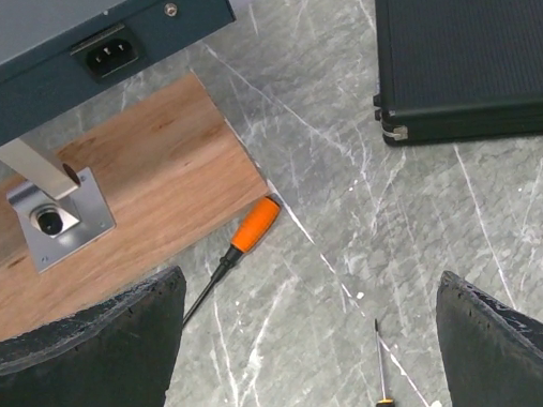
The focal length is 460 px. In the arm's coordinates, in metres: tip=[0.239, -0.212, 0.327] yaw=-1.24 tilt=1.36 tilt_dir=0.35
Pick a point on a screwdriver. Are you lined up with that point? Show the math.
Screwdriver: pixel (256, 223)
Going straight down, the gripper lands at: (365, 395)
Offset right in the picture ≈ -0.109 m
Offset up in the picture ≈ 0.171 m
Picture right, in the arm's axes = (cos(yaw), sin(yaw)) = (cos(-1.24), sin(-1.24)) = (0.325, -0.946)
Picture up, in the arm's axes = (-sin(yaw), cos(yaw)) = (0.946, 0.325)
Move = offset right × picture right + offset up × picture up = -0.109 × (0.325, -0.946) + 0.171 × (0.946, 0.325) = (0.126, 0.159) m
Goal = tip + move = (0.239, -0.212) + (0.126, 0.159) = (0.365, -0.053) m
Distance to move = √(0.126² + 0.159²) = 0.203 m
Lined up (within 0.02 m)? 0.203 ≥ 0.02, so no
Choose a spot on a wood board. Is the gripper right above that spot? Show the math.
Wood board: pixel (178, 177)
Going straight down, the gripper lands at: (365, 395)
Offset right in the picture ≈ -0.212 m
Offset up in the picture ≈ 0.241 m
Picture right, in the arm's axes = (cos(yaw), sin(yaw)) = (cos(-1.24), sin(-1.24)) = (0.325, -0.946)
Picture up, in the arm's axes = (-sin(yaw), cos(yaw)) = (0.946, 0.325)
Move = offset right × picture right + offset up × picture up = -0.212 × (0.325, -0.946) + 0.241 × (0.946, 0.325) = (0.159, 0.279) m
Goal = tip + move = (0.239, -0.212) + (0.159, 0.279) = (0.398, 0.067) m
Distance to move = √(0.159² + 0.279²) = 0.321 m
Lined up (within 0.02 m)? 0.321 ≥ 0.02, so no
